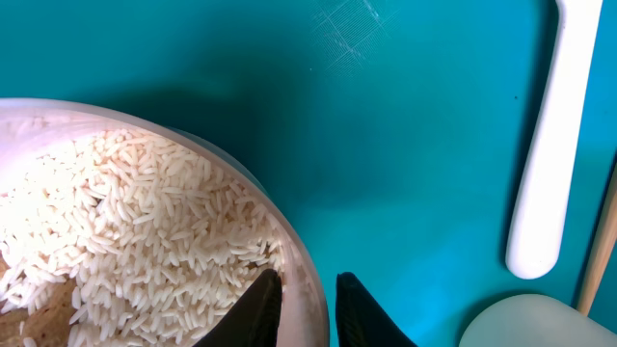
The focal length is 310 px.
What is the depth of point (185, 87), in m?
0.107
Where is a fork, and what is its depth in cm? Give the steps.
Pixel: (549, 145)
Edge pixels: (533, 134), (576, 142)
Span in the image = √((576 − 533)² + (142 − 134)²) = 44 px
Real span ≈ 1.5 cm
Depth = focal length × real span ÷ span in the image = 310 × 1.5 ÷ 44 = 10.6 cm
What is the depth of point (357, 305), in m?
0.071
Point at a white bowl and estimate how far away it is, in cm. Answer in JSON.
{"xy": [222, 158], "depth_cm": 10.7}
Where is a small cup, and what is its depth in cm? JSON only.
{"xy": [522, 323], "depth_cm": 12.8}
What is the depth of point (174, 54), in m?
0.104
